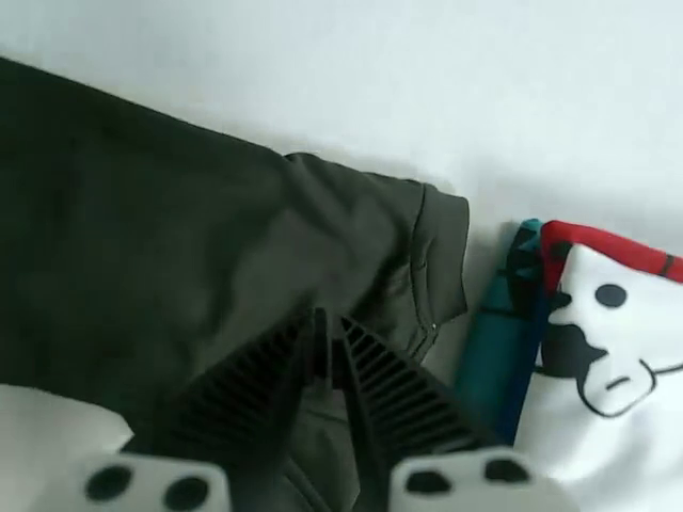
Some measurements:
- Straight-line distance, the dark shirt seen at column 161, row 213 to the spot at pixel column 67, row 152 (metres)?
- Straight line: 0.052 m.
- What's the distance to the dark shirt seen at column 161, row 213 from the camera position (metres)?
- 0.231 m, roughly.
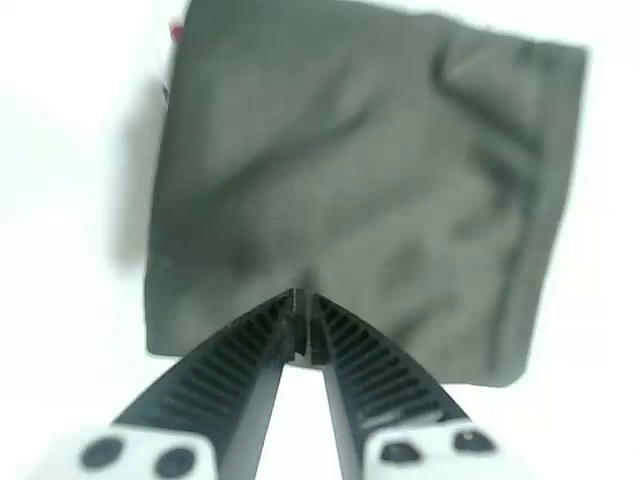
- Straight-line distance, the spot at pixel column 455, row 145 to the spot at pixel column 311, row 379 (metres)?
- Straight line: 0.149 m.
- What's the distance to the spot at pixel column 48, row 335 from the camera position (metres)?
- 0.233 m, roughly.
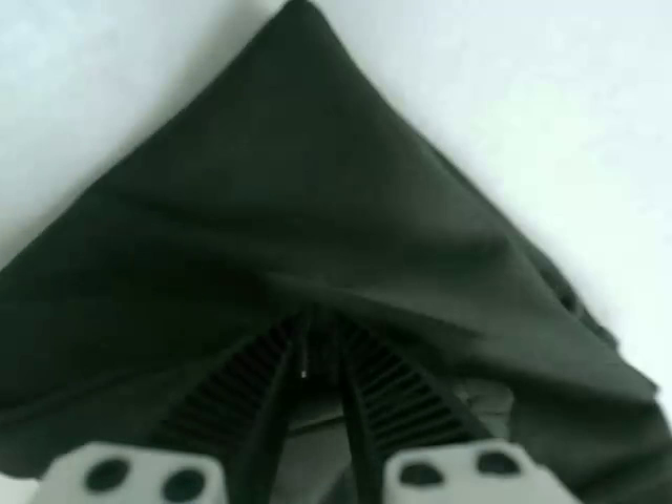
- Straight-line distance, the black shirt seen at column 294, row 200 to the spot at pixel column 468, row 257 (metres)?
- Straight line: 0.060 m.
- What's the distance to the black shirt seen at column 294, row 200 from the camera position (metres)?
- 0.151 m, roughly.
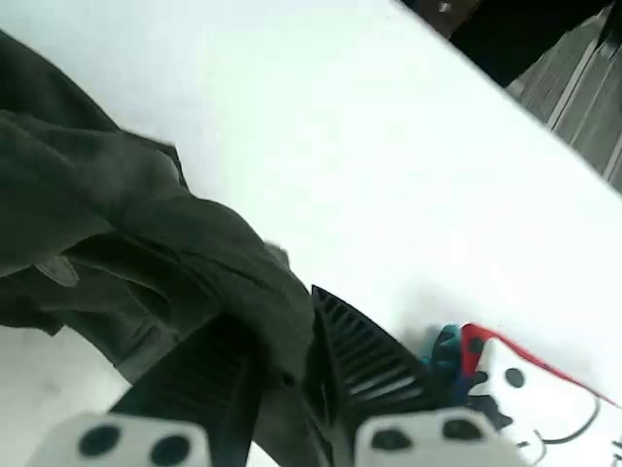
- Straight-line distance, the spot at pixel column 458, row 244 to the spot at pixel column 485, row 183 (metres)?
- Straight line: 0.055 m.
- What's the distance to the spot at pixel column 458, row 244 from the camera position (metres)?
- 0.316 m, roughly.
